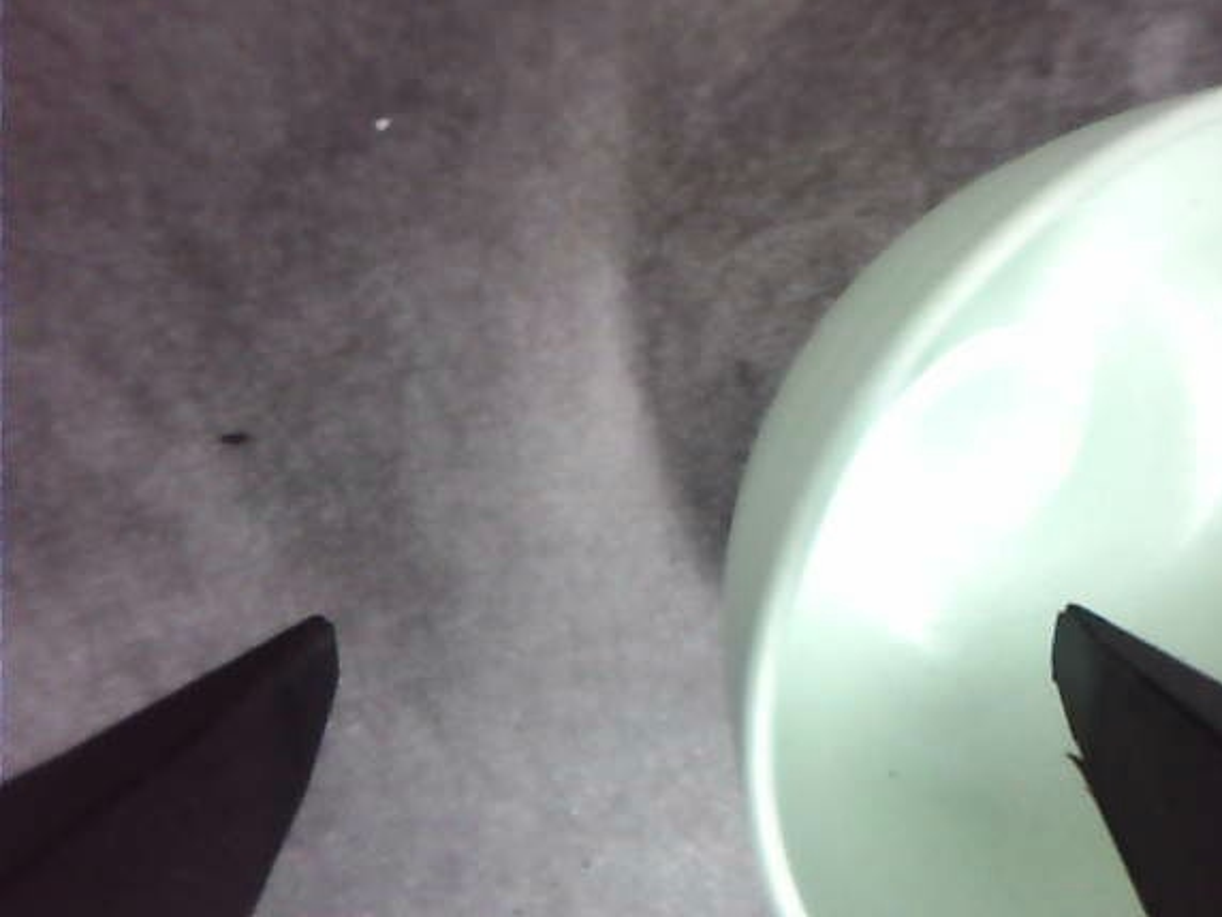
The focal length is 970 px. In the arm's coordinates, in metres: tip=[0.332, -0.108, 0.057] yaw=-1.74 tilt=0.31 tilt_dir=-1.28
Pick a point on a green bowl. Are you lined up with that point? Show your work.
Green bowl: at (1090, 392)
Going straight down, the gripper lands at: (707, 638)
Gap right in the picture ≈ 0.077 m
Gap up in the picture ≈ 0.021 m
Picture right, in the arm's axes = (cos(yaw), sin(yaw)) = (cos(-1.74), sin(-1.74)) = (-0.168, -0.986)
Picture up, in the arm's axes = (-sin(yaw), cos(yaw)) = (0.986, -0.168)
Move = gap right · picture right + gap up · picture up = 0.077 · (-0.168, -0.986) + 0.021 · (0.986, -0.168) = (0.008, -0.079) m
Target = tip + move = (0.332, -0.108) + (0.008, -0.079) = (0.340, -0.187) m
Length of the move = √(0.008² + (-0.079)²) = 0.079 m
Lined up (within 0.02 m)? 0.079 ≥ 0.02, so no
